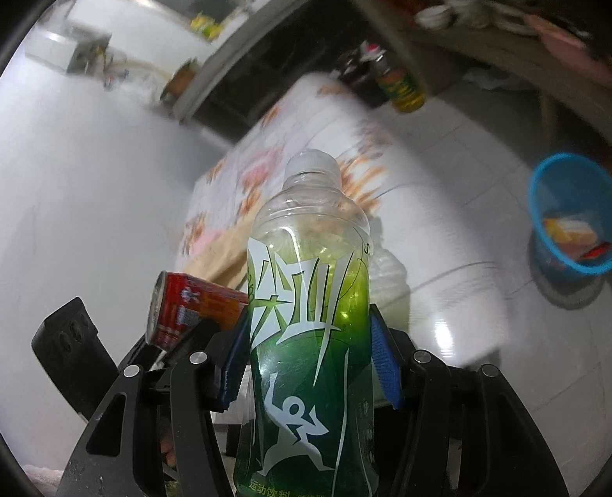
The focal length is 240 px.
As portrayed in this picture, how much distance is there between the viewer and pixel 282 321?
93mm

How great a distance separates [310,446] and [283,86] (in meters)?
1.545

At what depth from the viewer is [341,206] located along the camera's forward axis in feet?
0.385

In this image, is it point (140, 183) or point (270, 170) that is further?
point (140, 183)

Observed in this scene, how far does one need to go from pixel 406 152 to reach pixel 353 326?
0.235 m

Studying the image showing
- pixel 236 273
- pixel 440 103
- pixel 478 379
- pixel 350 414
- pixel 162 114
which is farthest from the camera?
pixel 162 114

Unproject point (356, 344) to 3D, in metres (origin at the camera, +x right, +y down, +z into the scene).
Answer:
(0.021, 0.040, 0.093)

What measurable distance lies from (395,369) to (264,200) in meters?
0.343

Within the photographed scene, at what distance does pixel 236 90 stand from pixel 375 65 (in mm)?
916

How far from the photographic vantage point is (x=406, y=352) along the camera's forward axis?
7.9 cm

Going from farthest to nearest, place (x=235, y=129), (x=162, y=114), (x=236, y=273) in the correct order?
1. (x=235, y=129)
2. (x=162, y=114)
3. (x=236, y=273)

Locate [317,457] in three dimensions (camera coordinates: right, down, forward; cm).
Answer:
(0.4, 8.0, 6.6)

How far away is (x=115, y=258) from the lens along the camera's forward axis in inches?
19.08

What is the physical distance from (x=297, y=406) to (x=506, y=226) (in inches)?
26.95

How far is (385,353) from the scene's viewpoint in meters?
0.084

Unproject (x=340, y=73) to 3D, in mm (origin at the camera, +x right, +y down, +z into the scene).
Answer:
(160, -841, 917)

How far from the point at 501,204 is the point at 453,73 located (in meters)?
0.690

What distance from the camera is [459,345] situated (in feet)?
0.386

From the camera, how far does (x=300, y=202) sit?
4.60 inches

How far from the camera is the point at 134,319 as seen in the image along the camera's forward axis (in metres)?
0.456

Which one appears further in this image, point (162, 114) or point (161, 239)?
point (162, 114)

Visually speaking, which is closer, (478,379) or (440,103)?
(478,379)

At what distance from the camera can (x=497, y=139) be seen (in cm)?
55.0
